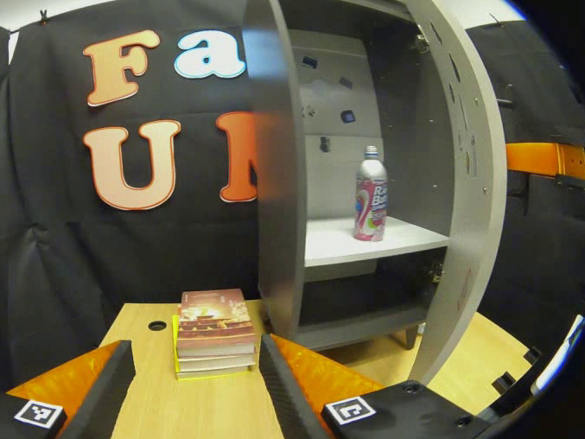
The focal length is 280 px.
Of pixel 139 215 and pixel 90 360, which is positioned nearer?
pixel 90 360

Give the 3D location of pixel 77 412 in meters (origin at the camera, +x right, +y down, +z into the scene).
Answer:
(-0.066, 0.082, 0.053)

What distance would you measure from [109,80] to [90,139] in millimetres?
257

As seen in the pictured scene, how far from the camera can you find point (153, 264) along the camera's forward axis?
0.882 m

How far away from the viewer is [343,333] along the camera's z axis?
576 millimetres

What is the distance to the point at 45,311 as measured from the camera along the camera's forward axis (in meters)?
0.658

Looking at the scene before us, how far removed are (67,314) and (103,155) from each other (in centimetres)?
71.4

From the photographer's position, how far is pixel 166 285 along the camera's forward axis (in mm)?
913

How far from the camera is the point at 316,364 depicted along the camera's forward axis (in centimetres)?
11.9

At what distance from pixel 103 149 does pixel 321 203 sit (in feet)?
2.392

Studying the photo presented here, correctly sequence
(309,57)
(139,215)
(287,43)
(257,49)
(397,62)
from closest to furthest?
(287,43) → (257,49) → (397,62) → (309,57) → (139,215)

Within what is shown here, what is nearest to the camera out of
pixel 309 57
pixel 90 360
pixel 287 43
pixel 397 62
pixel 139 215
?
pixel 90 360

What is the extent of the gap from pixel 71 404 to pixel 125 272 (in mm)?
959

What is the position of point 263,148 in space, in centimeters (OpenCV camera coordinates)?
(-6.2, -19.4, 65.4)

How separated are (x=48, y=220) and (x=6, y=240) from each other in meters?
0.188

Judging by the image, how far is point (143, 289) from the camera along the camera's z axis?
0.890 meters

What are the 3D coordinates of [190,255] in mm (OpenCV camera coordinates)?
(-344, 142, 904)

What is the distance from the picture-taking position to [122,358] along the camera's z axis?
10.8cm

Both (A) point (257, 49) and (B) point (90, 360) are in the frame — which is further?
(A) point (257, 49)

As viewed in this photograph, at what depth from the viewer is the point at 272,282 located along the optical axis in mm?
642

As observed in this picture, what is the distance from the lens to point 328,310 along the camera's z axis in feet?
2.195

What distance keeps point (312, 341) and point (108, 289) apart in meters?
0.800

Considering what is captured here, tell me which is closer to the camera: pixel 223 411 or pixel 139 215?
pixel 223 411
